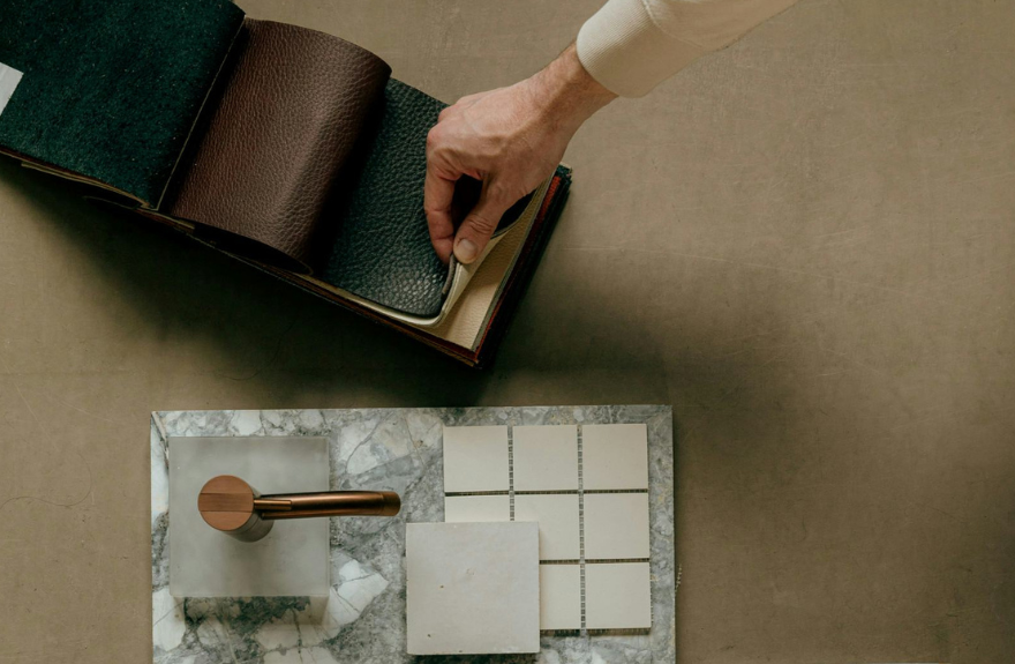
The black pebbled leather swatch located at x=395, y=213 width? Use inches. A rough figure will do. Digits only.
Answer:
6
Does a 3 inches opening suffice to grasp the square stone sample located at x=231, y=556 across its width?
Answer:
no
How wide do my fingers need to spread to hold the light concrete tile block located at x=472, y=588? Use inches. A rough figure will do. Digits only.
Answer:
4
